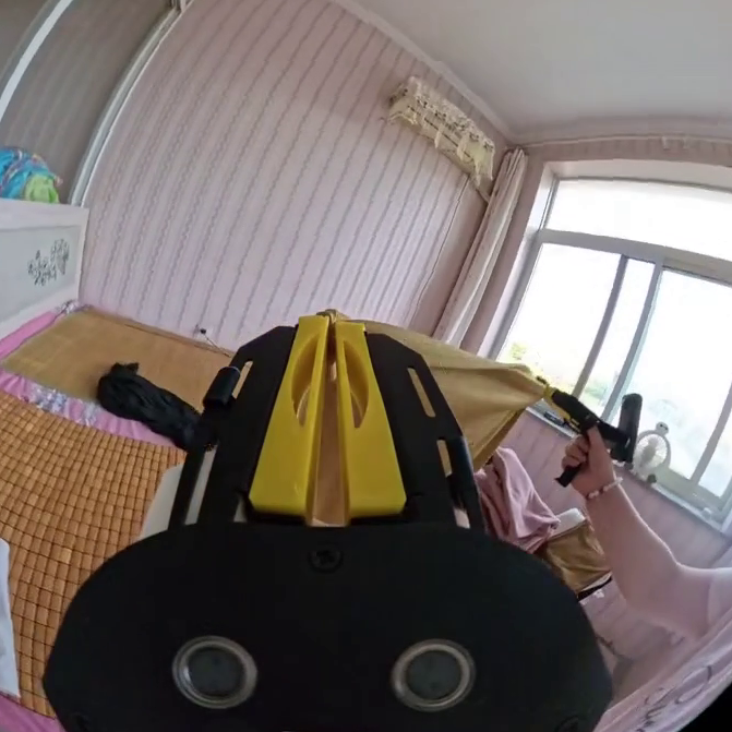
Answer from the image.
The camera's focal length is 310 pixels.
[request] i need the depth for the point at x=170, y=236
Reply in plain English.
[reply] The estimated depth of the point at x=170, y=236 from the camera is 1.64 m.
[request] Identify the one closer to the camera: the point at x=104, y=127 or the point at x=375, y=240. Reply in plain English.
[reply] Out of the point at x=104, y=127 and the point at x=375, y=240, closest to the camera is the point at x=104, y=127.
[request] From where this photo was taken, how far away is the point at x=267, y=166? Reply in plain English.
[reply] The distance between the lens and the point at x=267, y=166 is 1.71 m.
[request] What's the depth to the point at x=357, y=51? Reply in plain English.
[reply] The camera is separated from the point at x=357, y=51 by 1.53 m.
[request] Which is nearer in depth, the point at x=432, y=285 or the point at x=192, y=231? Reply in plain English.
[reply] Comparing how far the point at x=432, y=285 and the point at x=192, y=231 are from the camera, the nearer is the point at x=192, y=231.
